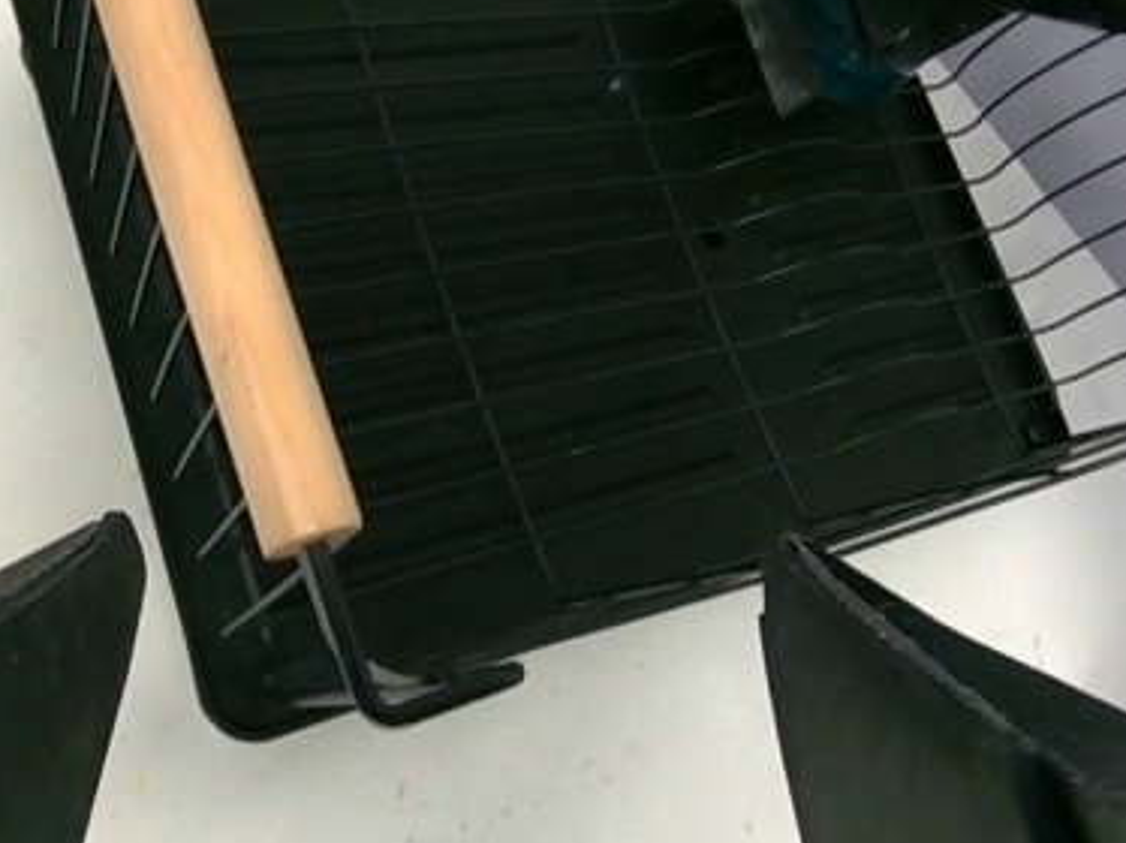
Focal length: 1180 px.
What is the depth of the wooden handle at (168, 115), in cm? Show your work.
True size: about 1.8 cm
Edge pixels: (133, 126), (225, 98)
Size in pixels = sqrt((225 - 133)^2 + (126 - 98)^2) = 96 px
Distance = focal length * true size / size in pixels = 1180 * 1.8 / 96 = 22.1 cm
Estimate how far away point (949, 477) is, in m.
0.54
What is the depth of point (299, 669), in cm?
39.1
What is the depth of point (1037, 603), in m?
0.58
